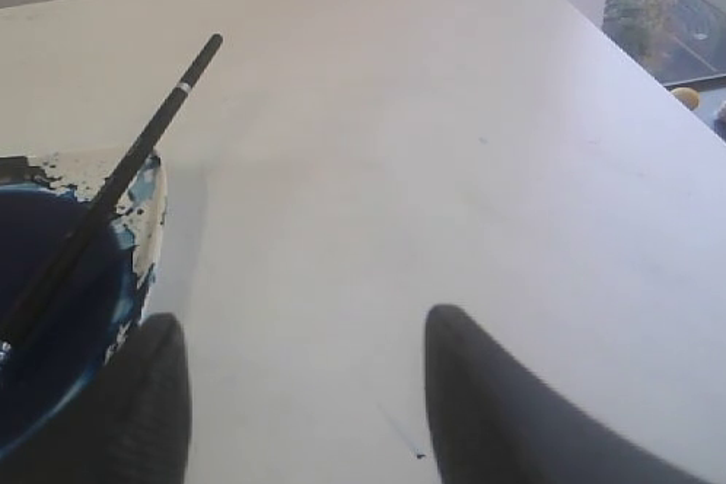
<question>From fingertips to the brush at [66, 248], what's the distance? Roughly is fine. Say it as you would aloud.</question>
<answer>Twenty-eight centimetres</answer>
